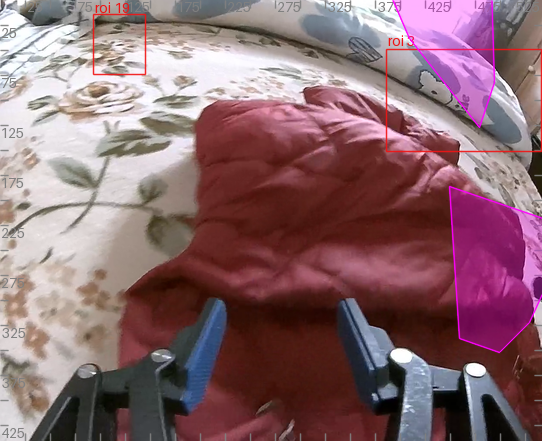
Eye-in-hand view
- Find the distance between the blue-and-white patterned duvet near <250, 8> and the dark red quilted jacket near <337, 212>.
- approx. 638 millimeters
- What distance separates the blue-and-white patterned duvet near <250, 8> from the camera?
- approx. 513 millimeters
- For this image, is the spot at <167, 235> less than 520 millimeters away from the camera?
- yes
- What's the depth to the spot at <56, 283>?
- approx. 158 millimeters
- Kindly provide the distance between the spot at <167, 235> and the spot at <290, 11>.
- approx. 642 millimeters
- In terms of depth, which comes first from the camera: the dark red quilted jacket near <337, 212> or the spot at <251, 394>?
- the spot at <251, 394>
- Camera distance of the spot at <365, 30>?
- approx. 558 millimeters
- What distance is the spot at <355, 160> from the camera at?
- approx. 176 millimeters
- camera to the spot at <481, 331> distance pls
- approx. 183 millimeters
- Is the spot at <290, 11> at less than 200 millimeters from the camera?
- no
